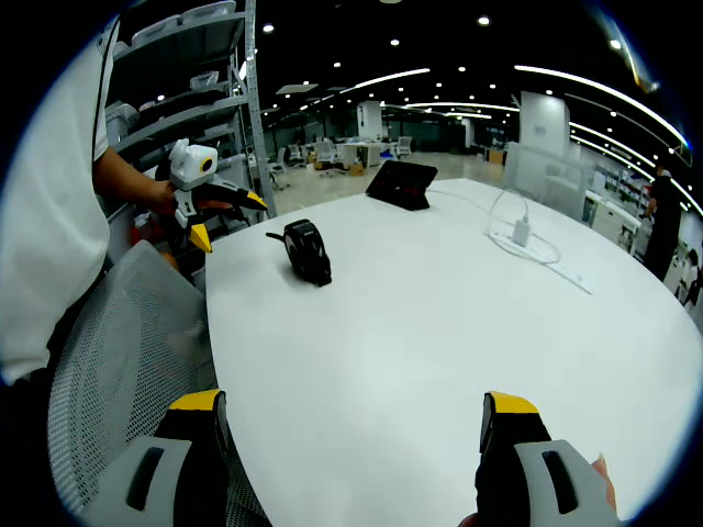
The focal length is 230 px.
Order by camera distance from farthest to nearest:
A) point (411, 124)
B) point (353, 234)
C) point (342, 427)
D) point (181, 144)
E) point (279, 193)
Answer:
point (411, 124) > point (279, 193) > point (353, 234) > point (181, 144) > point (342, 427)

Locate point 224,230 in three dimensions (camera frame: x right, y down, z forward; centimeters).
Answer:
(-60.8, -23.8, 94.9)

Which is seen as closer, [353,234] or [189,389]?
[189,389]

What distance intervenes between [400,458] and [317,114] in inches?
251.08

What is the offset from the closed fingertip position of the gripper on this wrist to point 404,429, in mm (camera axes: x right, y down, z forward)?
(40, 70, 46)

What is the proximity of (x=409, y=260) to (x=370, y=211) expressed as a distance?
0.259m

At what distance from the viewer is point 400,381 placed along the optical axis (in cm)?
21.3

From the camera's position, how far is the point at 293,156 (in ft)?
15.662

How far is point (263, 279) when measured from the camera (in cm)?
37.8

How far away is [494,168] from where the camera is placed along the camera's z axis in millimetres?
4011

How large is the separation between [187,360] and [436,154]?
5.902 m

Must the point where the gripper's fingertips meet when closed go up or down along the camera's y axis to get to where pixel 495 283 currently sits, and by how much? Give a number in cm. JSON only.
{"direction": "up", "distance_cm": 5.7}

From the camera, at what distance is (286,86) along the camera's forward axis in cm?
349.9

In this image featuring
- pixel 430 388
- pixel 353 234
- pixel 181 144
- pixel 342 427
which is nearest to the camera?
pixel 342 427

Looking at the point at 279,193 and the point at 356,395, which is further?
the point at 279,193

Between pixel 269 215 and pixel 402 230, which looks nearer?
pixel 402 230

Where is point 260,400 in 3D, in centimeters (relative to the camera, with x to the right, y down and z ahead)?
(-9.5, 12.2, 20.1)

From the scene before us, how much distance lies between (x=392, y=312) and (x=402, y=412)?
0.135 m

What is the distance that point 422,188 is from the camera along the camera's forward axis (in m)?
0.577

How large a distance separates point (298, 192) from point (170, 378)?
354.5 cm

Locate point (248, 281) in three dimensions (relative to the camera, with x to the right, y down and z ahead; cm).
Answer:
(-18.5, 0.2, 37.8)

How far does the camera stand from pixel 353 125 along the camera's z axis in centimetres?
506.5

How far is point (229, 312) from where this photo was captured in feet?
1.033

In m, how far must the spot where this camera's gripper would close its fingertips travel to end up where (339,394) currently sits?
0.096

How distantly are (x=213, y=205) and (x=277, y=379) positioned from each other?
328 mm

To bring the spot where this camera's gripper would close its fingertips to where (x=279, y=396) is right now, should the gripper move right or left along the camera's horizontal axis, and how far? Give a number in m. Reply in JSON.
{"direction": "left", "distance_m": 0.079}

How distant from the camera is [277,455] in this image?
15.4 cm
